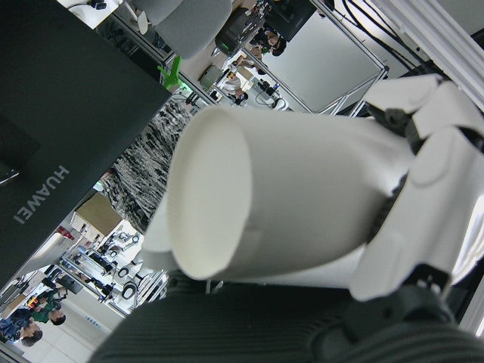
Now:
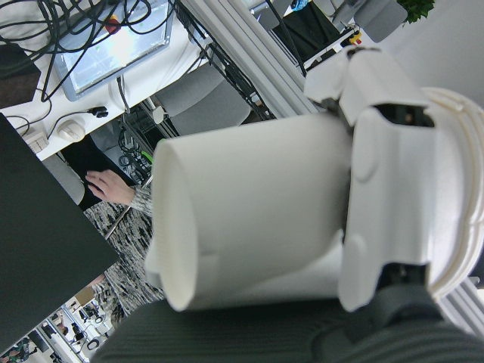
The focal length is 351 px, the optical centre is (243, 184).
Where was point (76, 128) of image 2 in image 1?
hidden
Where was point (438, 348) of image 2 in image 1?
on the gripper
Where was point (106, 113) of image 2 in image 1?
[104, 5]
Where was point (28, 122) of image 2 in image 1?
hidden
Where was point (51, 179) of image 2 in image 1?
[95, 33]
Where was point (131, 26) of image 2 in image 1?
out of view
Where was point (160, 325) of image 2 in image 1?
on the gripper
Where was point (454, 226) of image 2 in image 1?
out of view
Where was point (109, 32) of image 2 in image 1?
out of view
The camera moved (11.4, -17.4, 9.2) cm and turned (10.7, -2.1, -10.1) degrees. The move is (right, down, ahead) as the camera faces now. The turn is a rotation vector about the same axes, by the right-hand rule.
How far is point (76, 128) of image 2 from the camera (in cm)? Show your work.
Same point in image 1: hidden, so can't triangulate
Estimated depth ≈ 97.1 cm
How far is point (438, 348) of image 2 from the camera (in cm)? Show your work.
Same point in image 1: it moves with the camera, so can't triangulate
Estimated depth ≈ 6.3 cm
